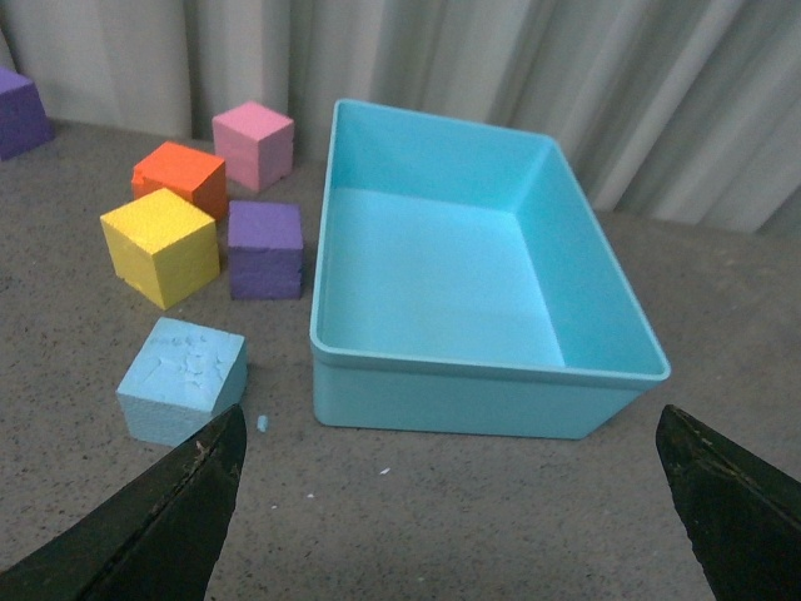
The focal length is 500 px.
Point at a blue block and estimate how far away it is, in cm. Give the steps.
Location: (188, 374)
Opposite edges: (167, 444), (196, 326)
Apparent size = √((196 − 167)² + (444 − 326)²) = 122 px
Physical size ≈ 7.9 cm
Depth = focal length × physical size ÷ apparent size = 500 × 7.9 ÷ 122 = 32.4 cm
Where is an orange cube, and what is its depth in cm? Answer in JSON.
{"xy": [190, 172], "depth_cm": 43.6}
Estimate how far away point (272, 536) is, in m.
0.30
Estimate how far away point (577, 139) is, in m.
0.63
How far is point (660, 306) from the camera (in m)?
0.56
